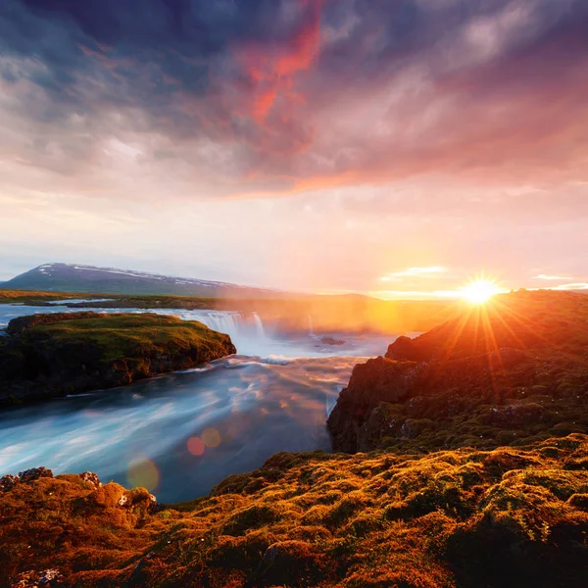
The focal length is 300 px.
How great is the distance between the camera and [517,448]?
10.8 metres

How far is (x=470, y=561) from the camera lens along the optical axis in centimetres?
598

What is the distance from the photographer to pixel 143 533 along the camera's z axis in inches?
417

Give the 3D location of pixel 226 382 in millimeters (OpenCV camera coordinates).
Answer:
(-10531, 13913, 46812)

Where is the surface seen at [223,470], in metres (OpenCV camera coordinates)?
(-5.60, 14.13, 23.84)

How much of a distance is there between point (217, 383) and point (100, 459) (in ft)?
68.1

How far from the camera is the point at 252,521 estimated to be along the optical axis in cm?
889

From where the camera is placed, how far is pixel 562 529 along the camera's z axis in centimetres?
604

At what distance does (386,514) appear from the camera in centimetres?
774

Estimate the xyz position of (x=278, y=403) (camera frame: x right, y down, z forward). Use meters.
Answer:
(-1.91, 13.77, 37.59)

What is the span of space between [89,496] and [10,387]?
3821 cm

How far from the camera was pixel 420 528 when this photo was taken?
7020 millimetres

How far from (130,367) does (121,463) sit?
72.0ft

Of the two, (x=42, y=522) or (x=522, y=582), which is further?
(x=42, y=522)

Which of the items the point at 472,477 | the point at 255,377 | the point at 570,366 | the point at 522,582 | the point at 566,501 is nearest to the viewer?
the point at 522,582

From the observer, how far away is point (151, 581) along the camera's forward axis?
22.5 feet

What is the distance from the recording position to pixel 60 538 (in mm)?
9242

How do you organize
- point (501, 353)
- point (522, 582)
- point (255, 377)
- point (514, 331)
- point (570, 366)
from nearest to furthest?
point (522, 582) → point (570, 366) → point (501, 353) → point (514, 331) → point (255, 377)

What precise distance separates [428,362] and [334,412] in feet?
33.4

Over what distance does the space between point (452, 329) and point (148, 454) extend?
30834mm

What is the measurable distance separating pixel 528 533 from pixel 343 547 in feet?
12.6

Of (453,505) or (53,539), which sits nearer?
(453,505)

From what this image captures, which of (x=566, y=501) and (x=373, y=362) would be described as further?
(x=373, y=362)
